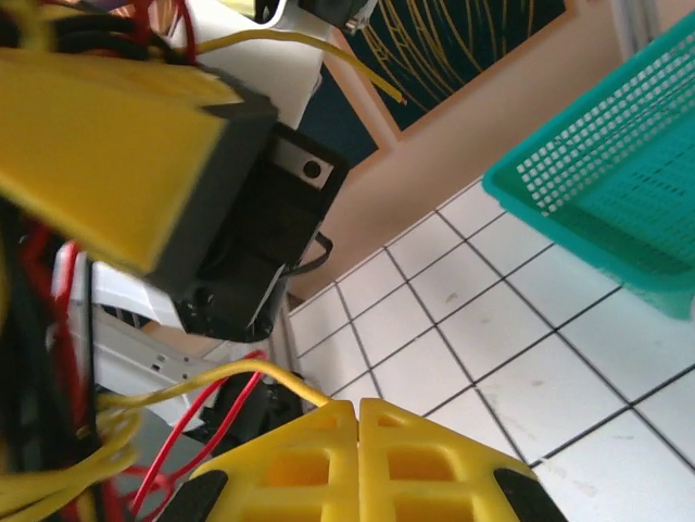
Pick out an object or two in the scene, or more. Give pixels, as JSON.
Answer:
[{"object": "yellow cable", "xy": [216, 374]}]

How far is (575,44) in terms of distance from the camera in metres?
0.676

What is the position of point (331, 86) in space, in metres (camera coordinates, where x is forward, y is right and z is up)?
(0.629, -0.023, 0.263)

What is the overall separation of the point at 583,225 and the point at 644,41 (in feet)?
1.349

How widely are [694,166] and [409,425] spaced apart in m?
0.553

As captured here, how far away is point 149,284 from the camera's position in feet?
0.304

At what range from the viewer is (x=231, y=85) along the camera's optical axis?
11.9 centimetres

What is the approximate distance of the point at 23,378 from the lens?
83 millimetres

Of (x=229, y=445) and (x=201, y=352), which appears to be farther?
(x=201, y=352)

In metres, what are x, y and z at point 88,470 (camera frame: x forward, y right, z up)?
(0.087, -0.053, -0.042)

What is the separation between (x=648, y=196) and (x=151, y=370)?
1.825ft

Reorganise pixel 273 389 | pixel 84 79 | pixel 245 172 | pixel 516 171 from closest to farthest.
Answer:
1. pixel 84 79
2. pixel 245 172
3. pixel 516 171
4. pixel 273 389

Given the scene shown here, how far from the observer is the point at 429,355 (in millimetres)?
510

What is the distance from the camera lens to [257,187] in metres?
0.141

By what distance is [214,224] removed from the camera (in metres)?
0.109

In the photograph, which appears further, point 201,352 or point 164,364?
point 201,352

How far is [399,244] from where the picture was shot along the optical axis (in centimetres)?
68.5

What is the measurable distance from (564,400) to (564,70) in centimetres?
55.7
